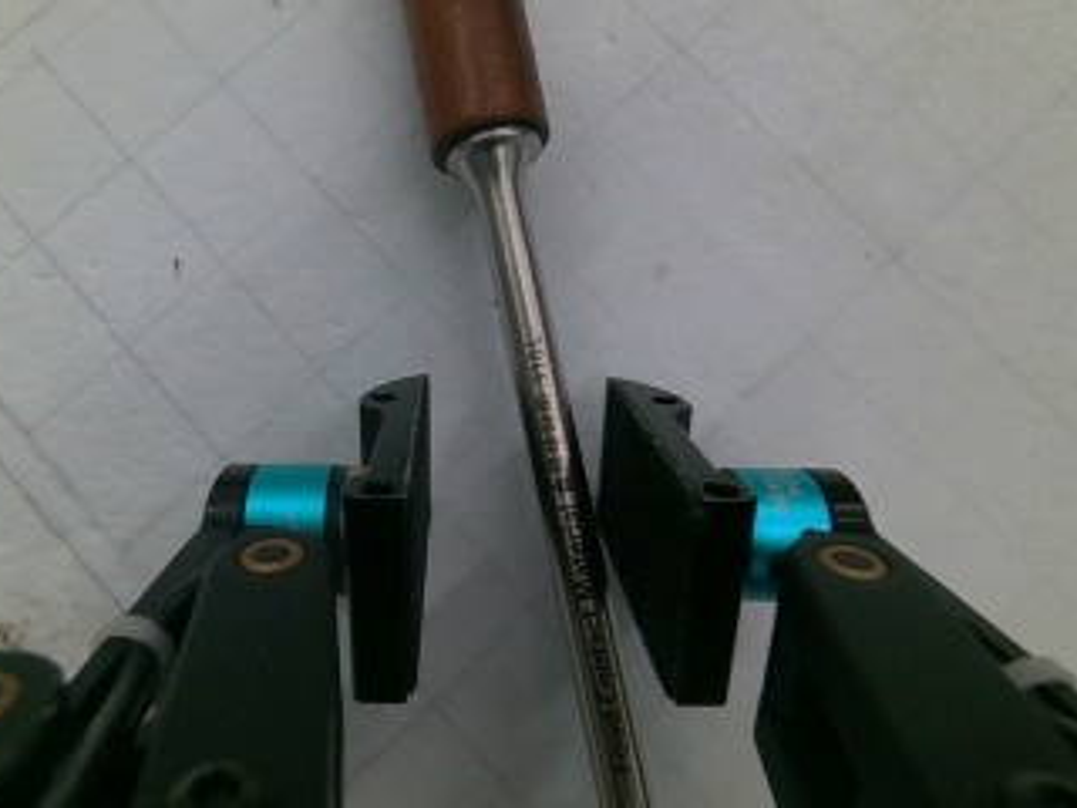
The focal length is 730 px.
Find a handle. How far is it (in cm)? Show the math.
Position in the image: (469, 38)
Endpoints: (418, 87), (534, 65)
Size in pixels = √((534 − 418)² + (87 − 65)²) = 118 px
Real size ≈ 1.7 cm
Depth = focal length × real size / size in pixels = 730 × 1.7 / 118 = 10.5 cm
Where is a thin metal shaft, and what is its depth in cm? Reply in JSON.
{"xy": [489, 159], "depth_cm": 10.2}
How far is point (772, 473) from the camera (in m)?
0.08
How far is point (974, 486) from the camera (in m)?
0.11
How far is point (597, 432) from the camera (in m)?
0.11
